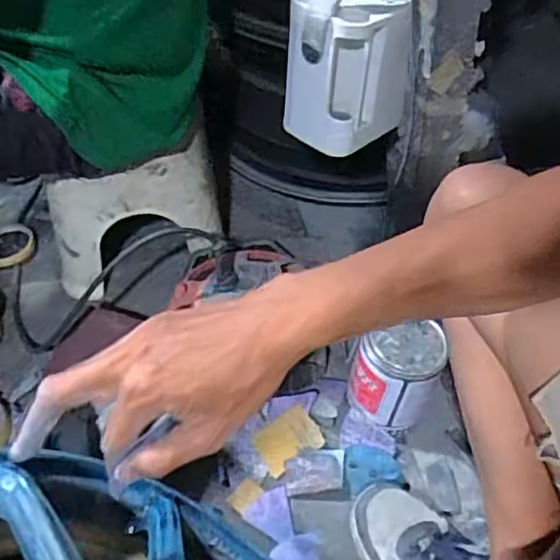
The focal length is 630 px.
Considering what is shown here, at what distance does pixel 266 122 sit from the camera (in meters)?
1.031

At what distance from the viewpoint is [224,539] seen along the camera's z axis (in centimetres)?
54.8

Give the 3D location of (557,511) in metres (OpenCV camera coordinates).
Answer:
(0.237, 0.198, 0.530)

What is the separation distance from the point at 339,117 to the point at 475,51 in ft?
0.520

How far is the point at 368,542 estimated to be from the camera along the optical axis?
66.6 centimetres

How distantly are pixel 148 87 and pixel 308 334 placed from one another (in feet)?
1.424

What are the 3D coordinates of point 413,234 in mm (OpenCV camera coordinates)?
(88, -30, 406)

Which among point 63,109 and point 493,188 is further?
point 63,109

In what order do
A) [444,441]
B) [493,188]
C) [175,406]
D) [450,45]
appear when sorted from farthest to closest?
1. [444,441]
2. [450,45]
3. [493,188]
4. [175,406]

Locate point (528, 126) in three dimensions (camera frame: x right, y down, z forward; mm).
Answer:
(510, -314, 1222)

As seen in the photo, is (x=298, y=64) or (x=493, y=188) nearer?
(x=493, y=188)

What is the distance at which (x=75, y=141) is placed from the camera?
2.258 ft

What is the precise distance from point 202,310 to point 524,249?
0.206 m

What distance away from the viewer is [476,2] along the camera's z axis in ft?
1.900

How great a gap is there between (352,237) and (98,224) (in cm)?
39.5

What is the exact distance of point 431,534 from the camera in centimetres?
65.2

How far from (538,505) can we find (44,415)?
0.406 metres

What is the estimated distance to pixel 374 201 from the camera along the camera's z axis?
1046 millimetres

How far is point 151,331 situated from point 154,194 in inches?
18.58

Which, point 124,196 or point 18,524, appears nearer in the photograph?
point 18,524

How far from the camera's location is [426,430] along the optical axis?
0.796m

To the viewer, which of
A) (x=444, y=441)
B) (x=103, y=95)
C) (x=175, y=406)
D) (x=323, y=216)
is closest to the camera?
(x=175, y=406)

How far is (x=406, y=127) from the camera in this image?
2.292 ft
